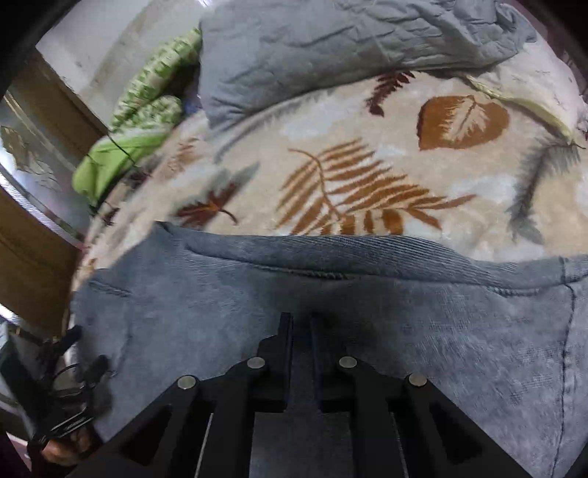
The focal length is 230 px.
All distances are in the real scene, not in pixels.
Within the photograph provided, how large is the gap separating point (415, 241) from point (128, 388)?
0.846 feet

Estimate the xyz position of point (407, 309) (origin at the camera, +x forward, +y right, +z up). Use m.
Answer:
(0.105, 0.056, -0.026)

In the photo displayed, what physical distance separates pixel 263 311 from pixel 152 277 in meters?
0.135

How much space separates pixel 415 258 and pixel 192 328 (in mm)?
156

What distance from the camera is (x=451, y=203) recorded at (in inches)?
4.84

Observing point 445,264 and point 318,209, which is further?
point 318,209

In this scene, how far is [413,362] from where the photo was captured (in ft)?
0.302

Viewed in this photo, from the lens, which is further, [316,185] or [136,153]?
[136,153]

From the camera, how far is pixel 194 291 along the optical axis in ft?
0.544

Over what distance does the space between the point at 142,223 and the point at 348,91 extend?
384 millimetres

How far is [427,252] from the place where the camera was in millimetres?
102

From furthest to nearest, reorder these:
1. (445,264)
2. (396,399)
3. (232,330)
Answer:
1. (232,330)
2. (445,264)
3. (396,399)

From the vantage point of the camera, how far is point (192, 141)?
0.399 m

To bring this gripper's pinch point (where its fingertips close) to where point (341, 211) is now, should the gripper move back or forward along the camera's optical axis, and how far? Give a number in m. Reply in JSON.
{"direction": "forward", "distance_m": 0.034}

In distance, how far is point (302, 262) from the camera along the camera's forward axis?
13.5 cm

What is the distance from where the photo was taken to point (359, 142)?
19.7cm

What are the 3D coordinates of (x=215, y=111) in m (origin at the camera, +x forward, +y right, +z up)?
(0.335, -0.154, 0.276)

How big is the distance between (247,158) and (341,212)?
6.65 inches

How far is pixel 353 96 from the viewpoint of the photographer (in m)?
0.247

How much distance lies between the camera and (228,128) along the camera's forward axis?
356 millimetres

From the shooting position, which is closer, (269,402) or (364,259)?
(269,402)

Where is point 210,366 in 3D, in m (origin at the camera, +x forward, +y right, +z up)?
(0.130, -0.058, -0.071)

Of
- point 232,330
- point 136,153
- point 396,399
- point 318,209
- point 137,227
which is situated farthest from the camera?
point 136,153

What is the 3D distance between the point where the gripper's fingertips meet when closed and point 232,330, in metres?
0.046

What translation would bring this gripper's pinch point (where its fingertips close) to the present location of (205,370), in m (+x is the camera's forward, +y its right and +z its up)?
(0.000, -0.063, -0.038)

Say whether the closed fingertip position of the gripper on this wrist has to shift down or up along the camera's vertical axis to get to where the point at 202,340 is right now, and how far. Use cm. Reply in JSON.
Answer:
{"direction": "down", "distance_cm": 2.1}

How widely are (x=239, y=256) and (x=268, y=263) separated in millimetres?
26
